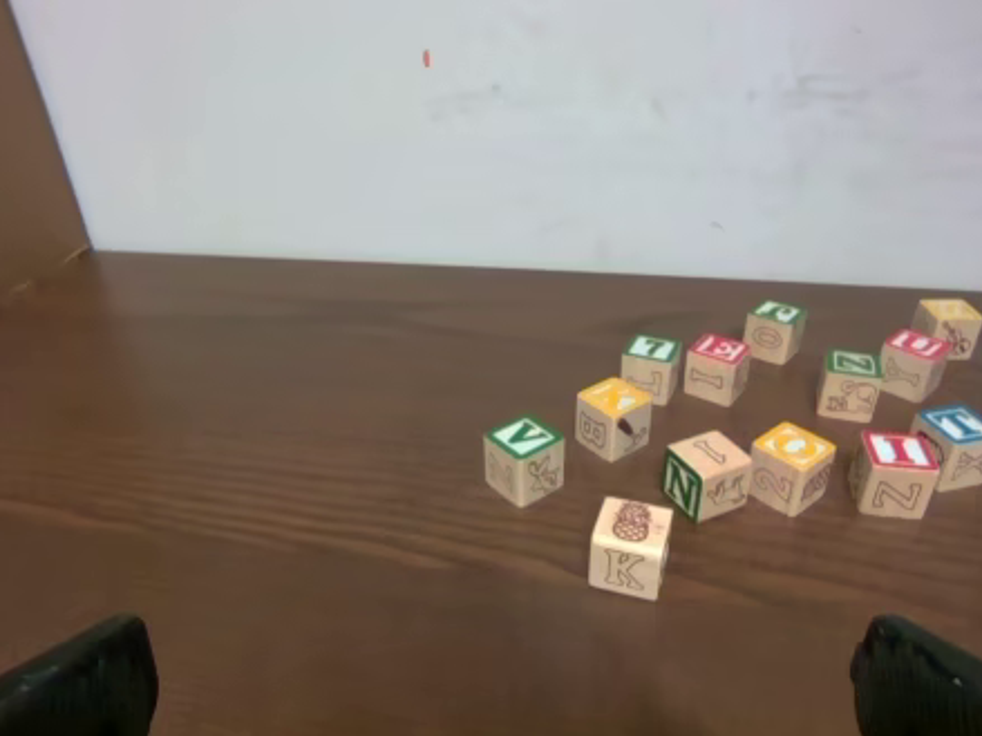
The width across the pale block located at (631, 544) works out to 3.0 cm.
